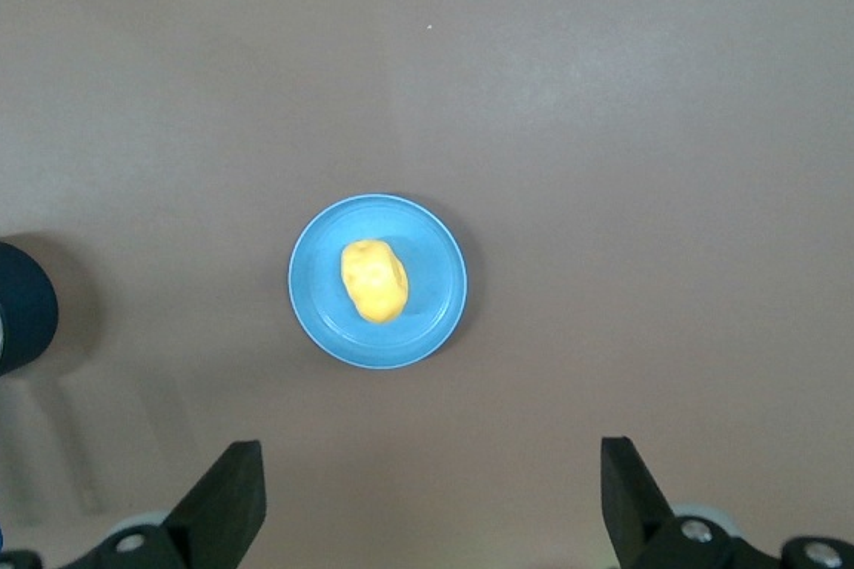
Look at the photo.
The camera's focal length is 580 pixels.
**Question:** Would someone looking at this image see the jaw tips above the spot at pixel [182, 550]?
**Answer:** Yes.

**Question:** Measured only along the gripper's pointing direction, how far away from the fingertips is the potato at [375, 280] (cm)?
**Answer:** Looks like 42.4 centimetres.

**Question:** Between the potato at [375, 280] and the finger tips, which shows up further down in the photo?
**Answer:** In the photo, the finger tips appear further down.

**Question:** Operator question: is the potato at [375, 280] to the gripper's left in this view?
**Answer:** yes

